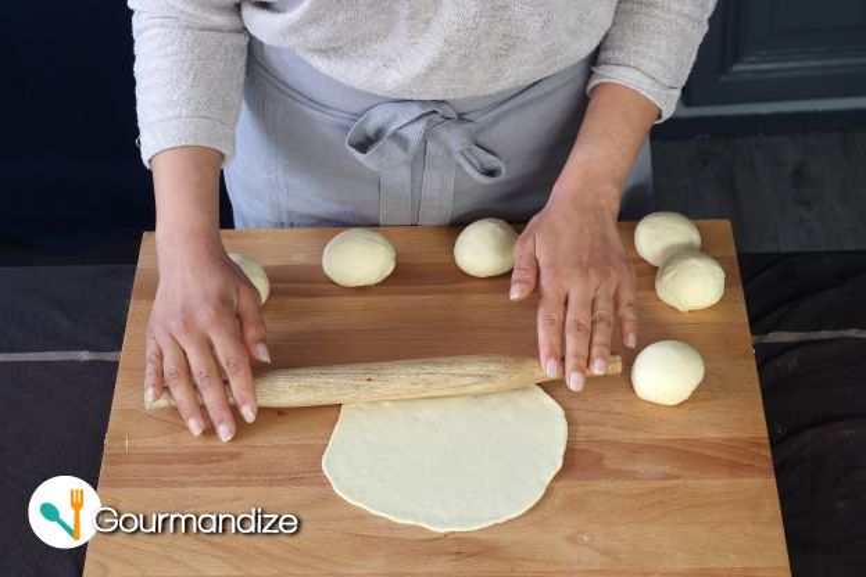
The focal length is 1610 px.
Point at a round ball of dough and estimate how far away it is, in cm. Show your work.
Pixel: (358, 258)
Edge pixels: (322, 261), (396, 255)
Apparent span = sqrt((396 - 322)^2 + (261 - 255)^2) = 74 px
True span: about 6.5 cm
Distance from the camera = focal length * true span / apparent span = 1610 * 6.5 / 74 = 141.4 cm
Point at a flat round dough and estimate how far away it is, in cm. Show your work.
Pixel: (447, 458)
Edge pixels: (322, 466), (564, 447)
Apparent span = sqrt((564 - 322)^2 + (466 - 447)^2) = 243 px
True span: about 19.8 cm
Distance from the camera = focal length * true span / apparent span = 1610 * 19.8 / 243 = 131.2 cm
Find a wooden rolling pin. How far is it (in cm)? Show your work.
Pixel: (396, 380)
Edge pixels: (146, 405), (621, 364)
Apparent span = sqrt((621 - 146)^2 + (405 - 364)^2) = 477 px
True span: about 39.5 cm
Distance from the camera = focal length * true span / apparent span = 1610 * 39.5 / 477 = 133.3 cm
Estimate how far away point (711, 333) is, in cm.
139.7
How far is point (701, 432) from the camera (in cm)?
132.0
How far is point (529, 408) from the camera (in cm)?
134.7
